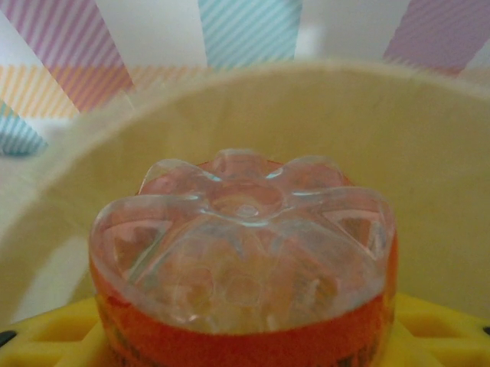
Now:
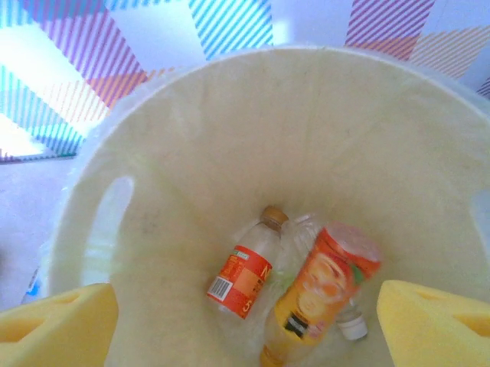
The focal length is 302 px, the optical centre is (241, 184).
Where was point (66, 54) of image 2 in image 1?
[20, 29]
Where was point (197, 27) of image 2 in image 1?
[202, 21]
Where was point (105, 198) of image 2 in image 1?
[39, 280]
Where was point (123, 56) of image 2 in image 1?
[100, 42]
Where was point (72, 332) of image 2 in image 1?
on the gripper
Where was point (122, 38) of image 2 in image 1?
[100, 20]
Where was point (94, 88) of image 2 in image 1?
[57, 78]
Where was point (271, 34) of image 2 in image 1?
[293, 43]
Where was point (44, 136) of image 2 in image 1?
out of view
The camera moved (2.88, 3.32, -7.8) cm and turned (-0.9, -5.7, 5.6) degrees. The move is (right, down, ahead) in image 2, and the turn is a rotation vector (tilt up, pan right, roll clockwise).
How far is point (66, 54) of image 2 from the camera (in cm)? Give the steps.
In image 1: (20, 29)
Lens distortion: small
Corrected for the turn = (20, 29) rotated by (0.9, 5.7, -5.6) degrees = (49, 53)
Parallax in x = 49 − 66 = -17 px
Pixels from centre = 49 − 241 = -192 px
Depth = (focal length × move right − pixels from centre × move ahead) / parallax = (302 × 2.88 − (-192) × (-7.8)) / (-17) = (869.76 − 1497.6) / (-17) = -627.84 / (-17) = 36.9 cm
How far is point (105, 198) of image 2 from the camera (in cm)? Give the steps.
In image 1: (39, 280)
Lens distortion: small
Corrected for the turn = (39, 280) rotated by (0.9, 5.7, -5.6) degrees = (90, 286)
Parallax in y = 286 − 198 = 88 px
Pixels from centre = 286 − 184 = 102 px
Depth = (focal length × move down − pixels from centre × move ahead) / parallax = (302 × 3.32 − 102 × (-7.8)) / 88 = (1002.64 − (-795.6)) / 88 = 1798.24 / 88 = 20.4 cm
